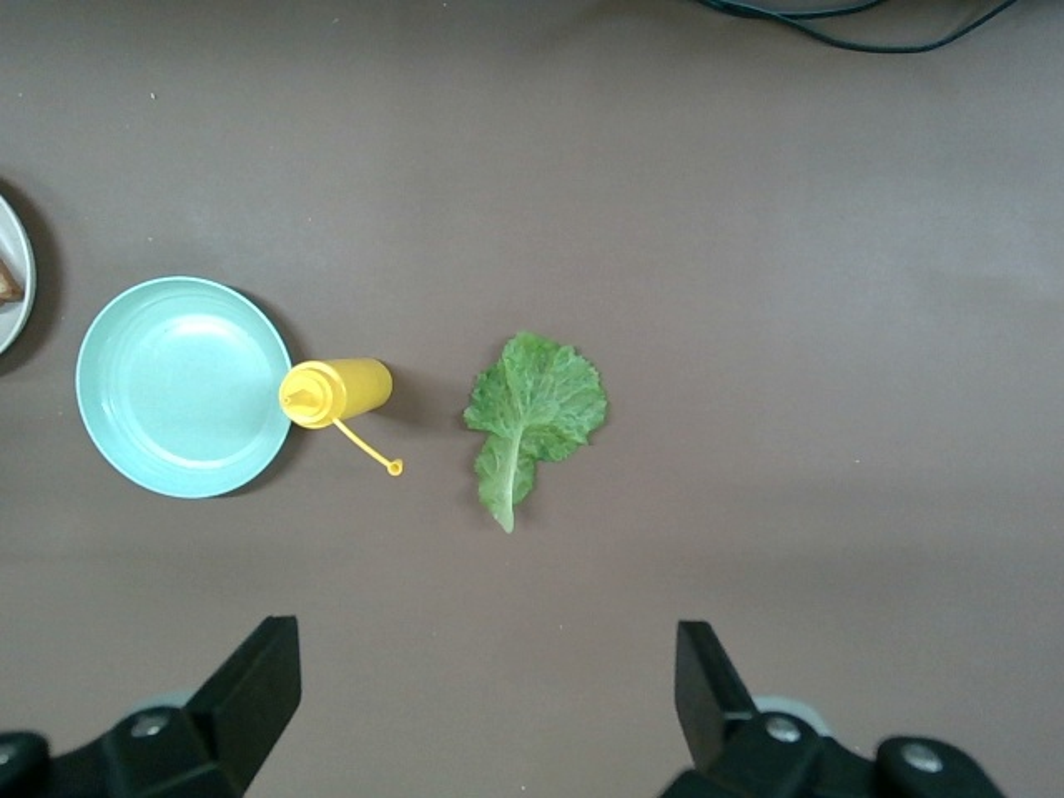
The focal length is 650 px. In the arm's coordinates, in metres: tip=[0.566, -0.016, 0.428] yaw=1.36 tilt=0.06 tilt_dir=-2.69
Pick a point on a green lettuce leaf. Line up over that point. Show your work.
Green lettuce leaf: pixel (537, 403)
Where the gripper would land: (535, 434)
Offset right in the picture ≈ 0.002 m
Offset up in the picture ≈ 0.028 m
Picture right, in the arm's axes = (cos(yaw), sin(yaw)) = (cos(1.36), sin(1.36)) = (0.209, 0.978)
Picture up, in the arm's axes = (-sin(yaw), cos(yaw)) = (-0.978, 0.209)
Move = offset right × picture right + offset up × picture up = 0.002 × (0.209, 0.978) + 0.028 × (-0.978, 0.209) = (-0.027, 0.008) m
Goal = tip + move = (0.566, -0.016) + (-0.027, 0.008) = (0.539, -0.008) m
Distance to move = √((-0.027)² + 0.008²) = 0.028 m
Lined up before the move (within 0.02 m)? 0.028 ≥ 0.02, so no
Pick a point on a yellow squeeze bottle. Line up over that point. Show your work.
Yellow squeeze bottle: pixel (323, 391)
Where the gripper would land: (535, 434)
Offset right in the picture ≈ -0.141 m
Offset up in the picture ≈ 0.049 m
Picture right, in the arm's axes = (cos(yaw), sin(yaw)) = (cos(1.36), sin(1.36)) = (0.209, 0.978)
Picture up, in the arm's axes = (-sin(yaw), cos(yaw)) = (-0.978, 0.209)
Move = offset right × picture right + offset up × picture up = -0.141 × (0.209, 0.978) + 0.049 × (-0.978, 0.209) = (-0.077, -0.128) m
Goal = tip + move = (0.566, -0.016) + (-0.077, -0.128) = (0.489, -0.144) m
Distance to move = √((-0.077)² + (-0.128)²) = 0.149 m
Lined up before the move (within 0.02 m)? 0.149 ≥ 0.02, so no
